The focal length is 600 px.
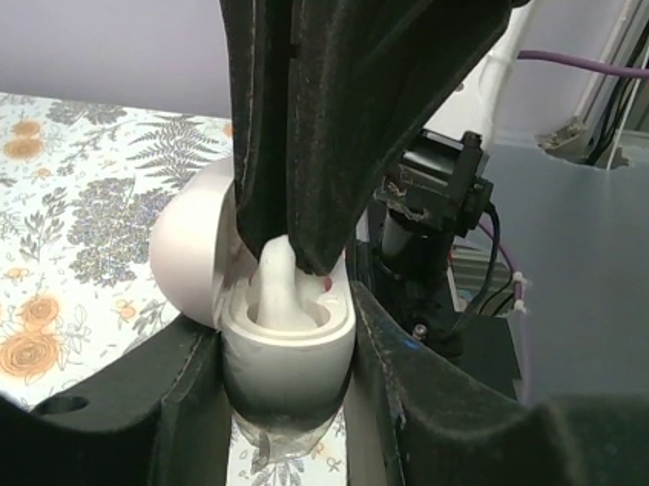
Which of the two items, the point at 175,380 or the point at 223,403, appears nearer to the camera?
the point at 175,380

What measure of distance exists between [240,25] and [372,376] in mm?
67

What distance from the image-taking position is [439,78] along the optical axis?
0.134 m

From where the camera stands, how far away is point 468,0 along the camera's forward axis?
135 mm

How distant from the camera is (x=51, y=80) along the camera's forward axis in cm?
73.2

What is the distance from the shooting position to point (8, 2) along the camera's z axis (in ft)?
2.194

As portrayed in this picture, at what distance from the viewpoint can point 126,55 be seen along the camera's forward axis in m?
0.712

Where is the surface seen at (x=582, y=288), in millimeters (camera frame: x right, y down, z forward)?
(241, 43, 576)

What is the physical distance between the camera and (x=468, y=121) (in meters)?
0.440

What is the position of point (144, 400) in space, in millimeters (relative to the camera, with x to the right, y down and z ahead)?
(-23, 20, 75)

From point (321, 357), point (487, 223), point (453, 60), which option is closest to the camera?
point (321, 357)

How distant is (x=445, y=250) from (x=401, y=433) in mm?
462

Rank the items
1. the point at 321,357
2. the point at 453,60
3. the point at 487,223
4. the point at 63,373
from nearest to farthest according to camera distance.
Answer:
the point at 321,357 → the point at 453,60 → the point at 63,373 → the point at 487,223

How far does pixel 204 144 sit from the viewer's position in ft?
2.203

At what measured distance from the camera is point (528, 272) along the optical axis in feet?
1.914

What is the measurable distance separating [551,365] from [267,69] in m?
0.454

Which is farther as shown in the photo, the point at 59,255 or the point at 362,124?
the point at 59,255

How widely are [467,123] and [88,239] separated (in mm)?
339

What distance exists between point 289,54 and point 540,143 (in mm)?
724

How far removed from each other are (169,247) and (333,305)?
3.1 centimetres

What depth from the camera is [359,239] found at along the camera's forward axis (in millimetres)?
562

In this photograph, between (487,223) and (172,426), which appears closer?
(172,426)

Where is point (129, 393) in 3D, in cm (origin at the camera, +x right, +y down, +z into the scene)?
(-2.5, 2.0, 7.8)
